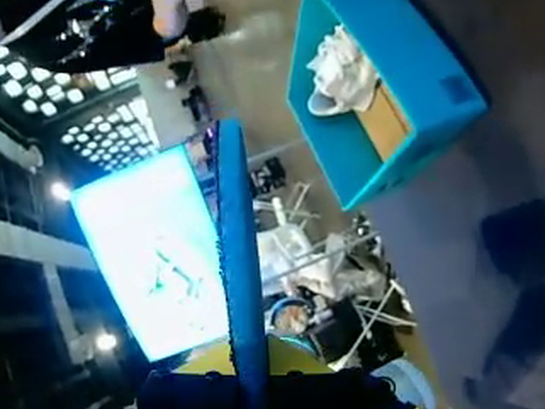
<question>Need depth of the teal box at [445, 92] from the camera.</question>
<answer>414 mm</answer>
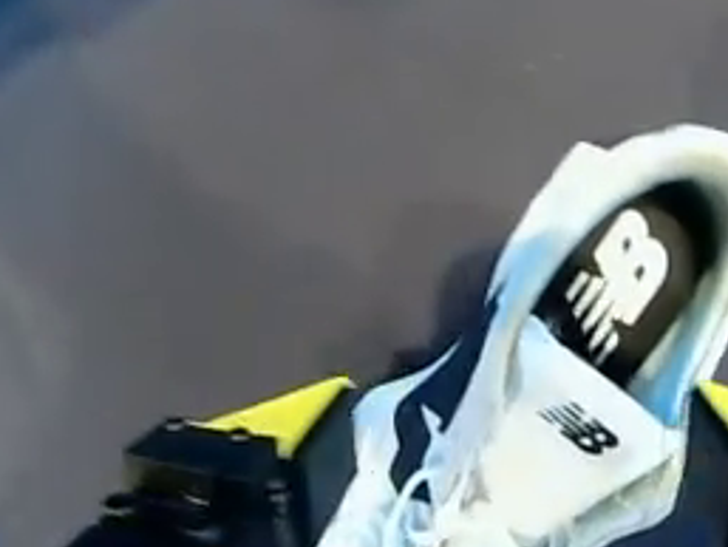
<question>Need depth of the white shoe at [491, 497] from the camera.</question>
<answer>181 mm</answer>
